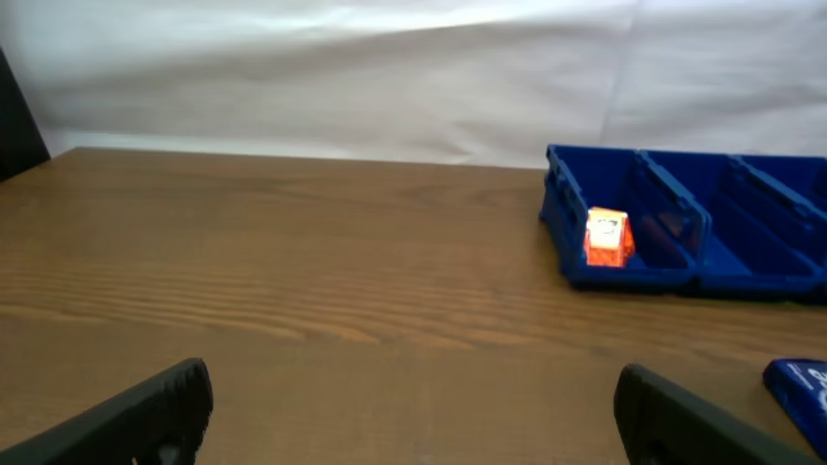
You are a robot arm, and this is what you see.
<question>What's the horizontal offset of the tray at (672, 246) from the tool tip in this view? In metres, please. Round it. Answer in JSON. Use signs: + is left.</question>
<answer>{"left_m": -0.22}</answer>
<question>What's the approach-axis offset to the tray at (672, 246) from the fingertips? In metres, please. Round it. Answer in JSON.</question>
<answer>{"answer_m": 0.27}</answer>
